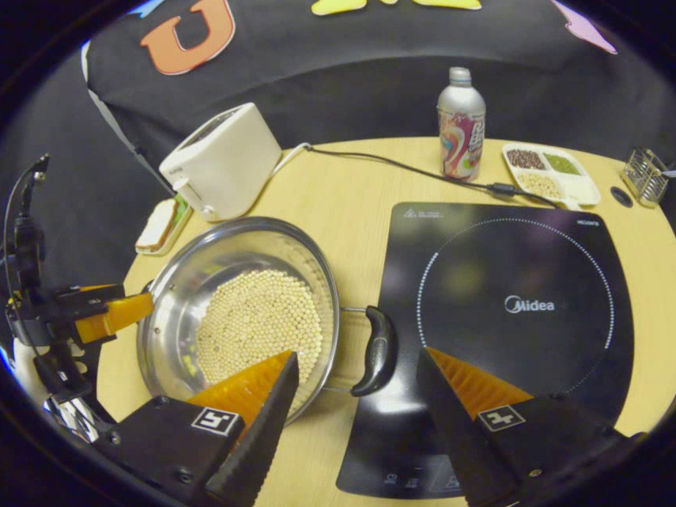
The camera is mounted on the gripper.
How long would a straight line from the induction cooktop at pixel column 517, row 284 to the surface at column 471, row 119 be?
That's roughly 23.6 cm.

How long would a straight line from the surface at column 257, row 346 to the surface at column 240, row 210 be?
That's roughly 27.0 cm.

How long would a straight line from the surface at column 229, row 304 to the surface at column 183, row 335 be?
That's roughly 8.7 cm.

How long would a straight line from the surface at column 413, row 269 to the surface at column 226, row 415 be?
That's roughly 20.9 cm.

Tell me the distance from the viewpoint to the induction cooktop at pixel column 517, row 284.
Approximately 18.8 cm.

What's the depth to the surface at column 257, row 346?
I'd say 25.4 cm.

Which of the surface at column 240, row 210 or the surface at column 413, row 269 is the shorter distance from the camera?
That would be the surface at column 413, row 269.

